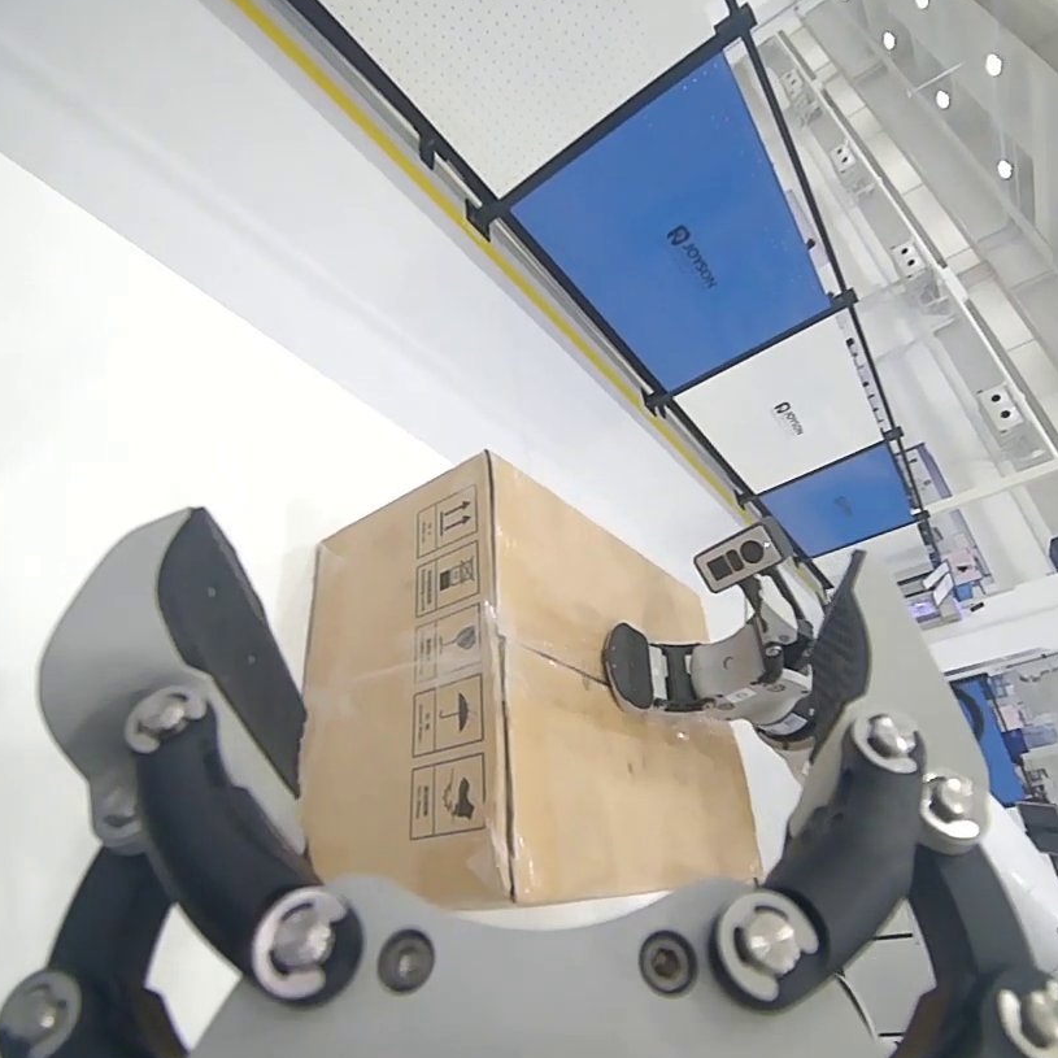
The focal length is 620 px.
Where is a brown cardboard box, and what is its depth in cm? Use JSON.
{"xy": [474, 765], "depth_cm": 28.9}
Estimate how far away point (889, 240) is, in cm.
556.4
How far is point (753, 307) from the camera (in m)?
2.983
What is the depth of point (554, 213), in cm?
248.3
